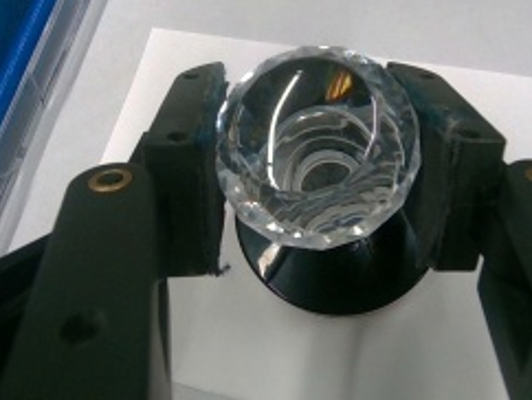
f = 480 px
A gripper closing on the faceted crystal ball needs an opening of about 1.4 inches.
